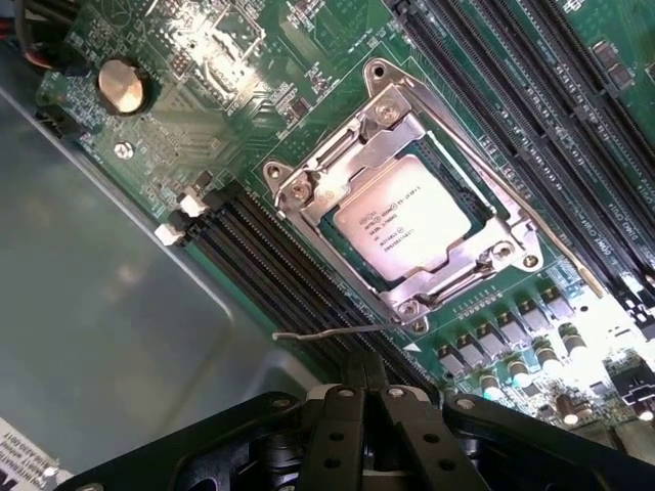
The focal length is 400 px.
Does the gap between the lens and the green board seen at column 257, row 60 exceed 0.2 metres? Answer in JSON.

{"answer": false}

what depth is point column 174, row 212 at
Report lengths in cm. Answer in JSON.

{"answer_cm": 16.3}

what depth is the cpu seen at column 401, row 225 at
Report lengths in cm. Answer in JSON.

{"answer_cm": 15.7}

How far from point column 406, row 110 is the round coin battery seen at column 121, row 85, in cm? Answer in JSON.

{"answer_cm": 11.3}

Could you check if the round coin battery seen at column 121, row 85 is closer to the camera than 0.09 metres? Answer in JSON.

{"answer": false}

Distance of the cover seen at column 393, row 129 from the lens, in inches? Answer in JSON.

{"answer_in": 5.6}

